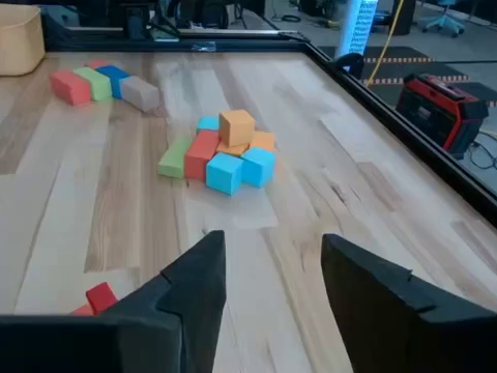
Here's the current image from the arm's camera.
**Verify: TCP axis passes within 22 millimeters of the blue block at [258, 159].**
no

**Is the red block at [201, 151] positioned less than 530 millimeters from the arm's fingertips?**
yes

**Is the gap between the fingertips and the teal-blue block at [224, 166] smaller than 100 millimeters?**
no

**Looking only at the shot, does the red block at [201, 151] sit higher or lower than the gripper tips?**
higher

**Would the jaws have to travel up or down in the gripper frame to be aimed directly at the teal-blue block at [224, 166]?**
down

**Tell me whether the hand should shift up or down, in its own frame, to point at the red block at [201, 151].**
down

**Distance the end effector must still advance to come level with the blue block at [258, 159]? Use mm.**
251 millimeters

